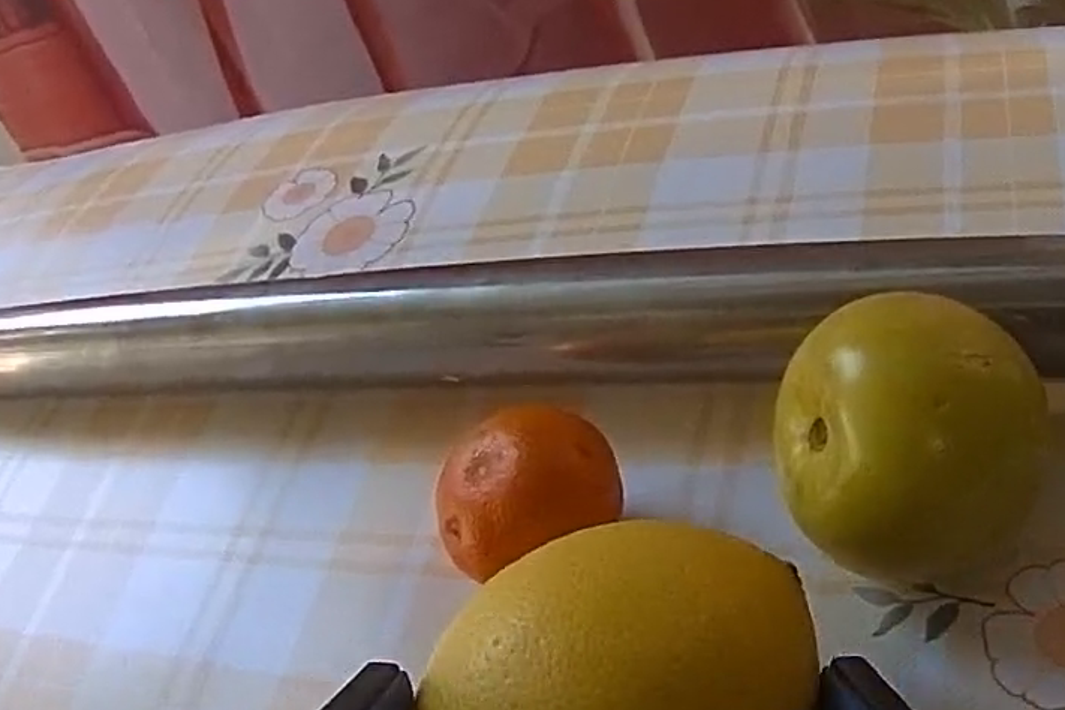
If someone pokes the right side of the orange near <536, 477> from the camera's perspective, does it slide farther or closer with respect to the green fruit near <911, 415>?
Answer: farther
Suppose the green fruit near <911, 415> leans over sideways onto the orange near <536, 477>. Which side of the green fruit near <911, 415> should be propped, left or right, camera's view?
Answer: left
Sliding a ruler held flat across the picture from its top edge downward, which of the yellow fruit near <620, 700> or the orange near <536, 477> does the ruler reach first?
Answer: the orange
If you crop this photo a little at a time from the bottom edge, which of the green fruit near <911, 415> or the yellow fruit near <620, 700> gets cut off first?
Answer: the yellow fruit
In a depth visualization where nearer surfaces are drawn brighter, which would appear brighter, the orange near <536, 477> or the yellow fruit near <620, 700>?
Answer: the yellow fruit
